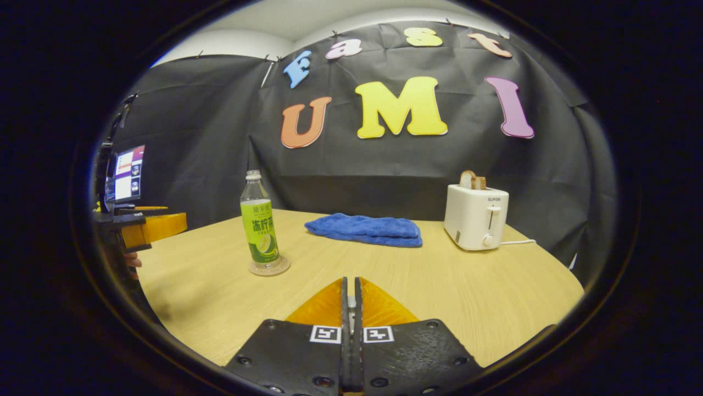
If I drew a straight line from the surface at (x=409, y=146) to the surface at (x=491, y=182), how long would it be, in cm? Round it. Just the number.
35
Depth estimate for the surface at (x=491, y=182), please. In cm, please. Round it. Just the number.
48
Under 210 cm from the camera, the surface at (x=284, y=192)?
Yes.
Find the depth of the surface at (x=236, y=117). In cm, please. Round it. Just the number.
79
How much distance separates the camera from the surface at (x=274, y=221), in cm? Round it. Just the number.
65
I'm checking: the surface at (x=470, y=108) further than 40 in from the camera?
No.
